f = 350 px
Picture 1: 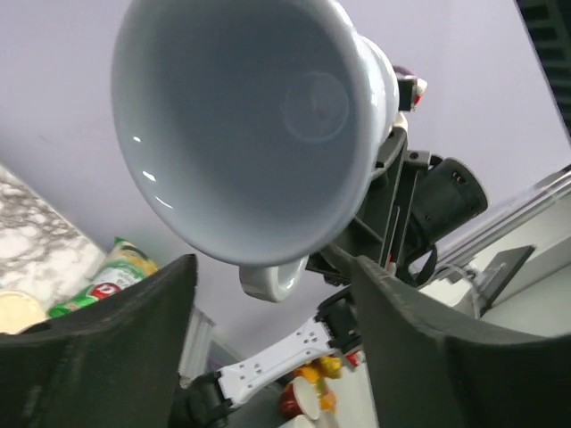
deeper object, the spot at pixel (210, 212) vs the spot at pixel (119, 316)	The spot at pixel (210, 212)
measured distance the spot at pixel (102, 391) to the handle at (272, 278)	6.4 cm
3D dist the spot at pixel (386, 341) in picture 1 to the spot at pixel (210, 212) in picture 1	6.7 cm
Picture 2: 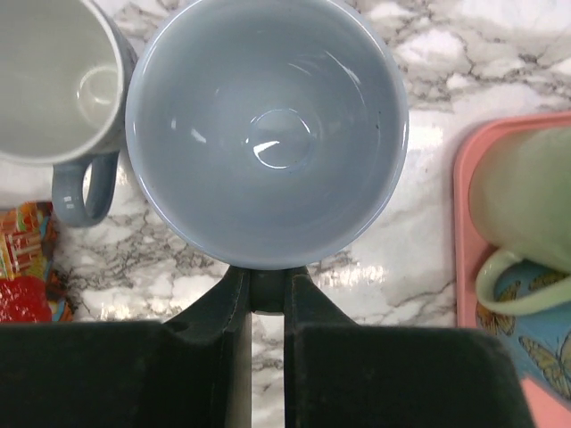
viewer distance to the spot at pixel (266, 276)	12.2 cm
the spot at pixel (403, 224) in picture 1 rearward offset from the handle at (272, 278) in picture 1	10.2 cm
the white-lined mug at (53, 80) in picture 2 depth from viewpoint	18.5 cm
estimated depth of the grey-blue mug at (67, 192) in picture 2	15.3 cm
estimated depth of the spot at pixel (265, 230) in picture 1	11.3 cm
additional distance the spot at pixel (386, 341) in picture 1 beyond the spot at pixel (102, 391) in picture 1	2.2 cm
